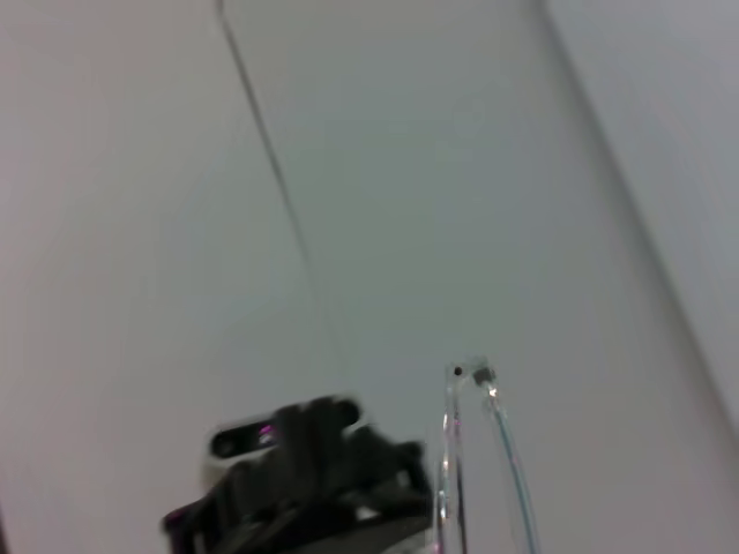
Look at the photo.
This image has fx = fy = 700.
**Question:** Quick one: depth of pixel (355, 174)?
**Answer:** Pixel (355, 174) sits about 0.781 meters away.

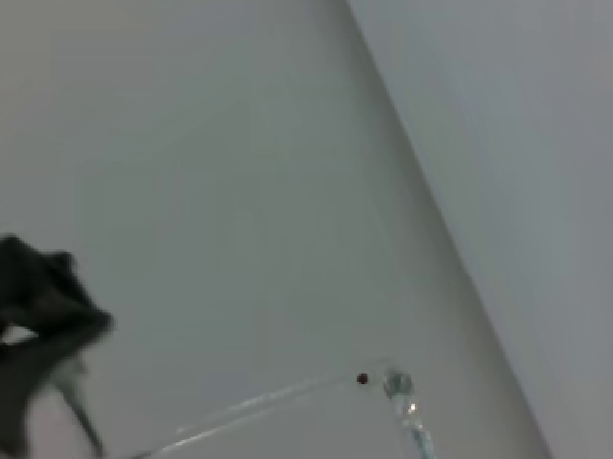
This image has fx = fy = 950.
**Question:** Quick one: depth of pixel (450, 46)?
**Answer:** Pixel (450, 46) sits about 0.763 meters away.

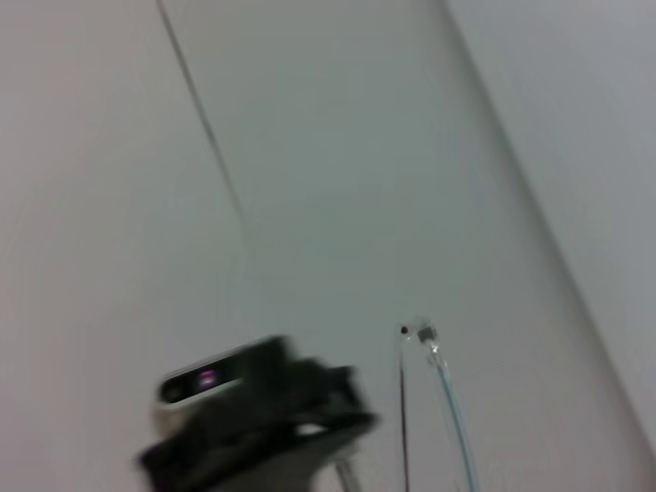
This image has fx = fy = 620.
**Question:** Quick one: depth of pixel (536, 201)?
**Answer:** Pixel (536, 201) sits about 0.812 meters away.

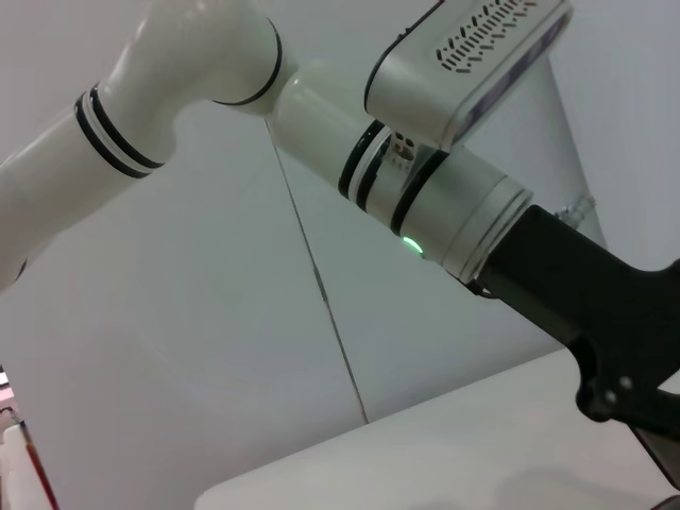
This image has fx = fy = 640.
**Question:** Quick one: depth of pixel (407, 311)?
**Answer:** Pixel (407, 311) sits about 0.825 meters away.

